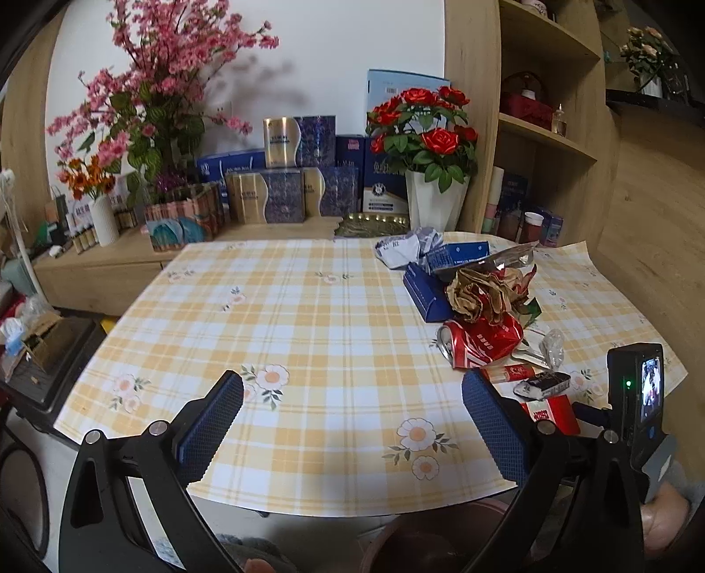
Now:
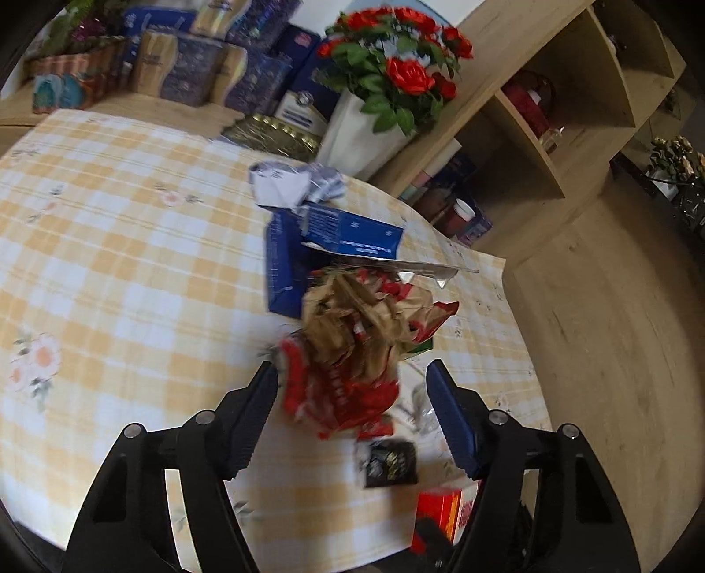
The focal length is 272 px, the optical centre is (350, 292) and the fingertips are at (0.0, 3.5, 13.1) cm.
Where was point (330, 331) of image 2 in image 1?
[466, 302]
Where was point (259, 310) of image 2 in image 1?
[420, 323]
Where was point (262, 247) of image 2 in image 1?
[406, 291]
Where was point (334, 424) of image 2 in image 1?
[488, 359]
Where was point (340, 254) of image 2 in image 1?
[456, 266]
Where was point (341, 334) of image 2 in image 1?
[473, 300]
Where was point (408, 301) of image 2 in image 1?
[507, 277]
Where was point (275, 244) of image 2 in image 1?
[414, 283]
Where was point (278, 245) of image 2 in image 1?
[416, 282]
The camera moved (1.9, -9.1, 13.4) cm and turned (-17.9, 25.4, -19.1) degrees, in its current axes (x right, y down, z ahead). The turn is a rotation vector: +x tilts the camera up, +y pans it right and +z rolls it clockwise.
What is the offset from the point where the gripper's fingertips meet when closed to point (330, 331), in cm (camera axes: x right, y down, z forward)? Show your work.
Match in image 1: (466, 302)
Lens distortion: small
With the camera's turn undone = (466, 302) rotated by (17.9, -25.4, 19.1) degrees = (346, 234)
Disparity in y = 234 − 331 = -97 px
Pixels from centre = 234 − 292 = -58 px
Depth = (focal length × move down − pixels from centre × move ahead) ÷ disparity = (272 × (-9.1) − (-58) × 13.4) ÷ (-97) = (-2475.2 − (-777.2)) ÷ (-97) = -1698 ÷ (-97) = 17.5 cm
Right of the camera = (x − centre x) × depth ÷ focal length = (330 − 350) × 17.5 ÷ 272 = -1.3 cm
Down from the camera = (y − centre y) × depth ÷ focal length = (331 − 292) × 17.5 ÷ 272 = 2.5 cm
Offset = (right, down, depth) − fingertips = (-1.3, 2.5, 17.5) − (0.0, 3.5, 13.1) = (-1.3, -1.0, 4.4) cm
Between the fingers? no
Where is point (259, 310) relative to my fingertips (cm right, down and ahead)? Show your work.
Match in image 1: (420, 323)
Lens distortion: small
With the camera's turn undone = (420, 323) rotated by (17.9, -25.4, 19.1) degrees = (299, 238)
Disparity in y = 238 − 310 = -72 px
Pixels from centre = 238 − 292 = -54 px
Depth = (focal length × move down − pixels from centre × move ahead) ÷ disparity = (272 × (-9.1) − (-54) × 13.4) ÷ (-72) = (-2475.2 − (-723.6)) ÷ (-72) = -1751.6 ÷ (-72) = 24.3 cm
Right of the camera ≈ -8.5 cm
Down from the camera ≈ 1.7 cm
Offset = (right, down, depth) − fingertips = (-8.5, 1.7, 24.3) − (0.0, 3.5, 13.1) = (-8.5, -1.8, 11.2) cm
Between the fingers? no
